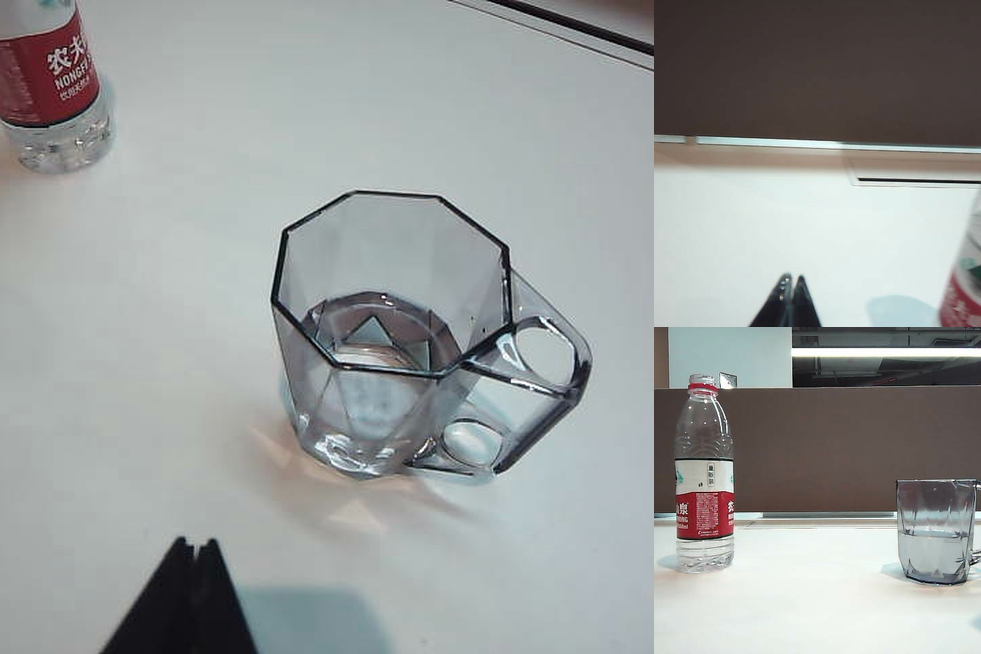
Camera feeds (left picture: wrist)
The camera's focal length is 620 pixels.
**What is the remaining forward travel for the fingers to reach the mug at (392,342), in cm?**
18.2 cm forward.

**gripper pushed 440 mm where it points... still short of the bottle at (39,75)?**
No.

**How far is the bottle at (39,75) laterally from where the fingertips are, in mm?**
115 mm to the left, roughly.

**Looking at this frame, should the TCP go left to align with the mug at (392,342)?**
No.

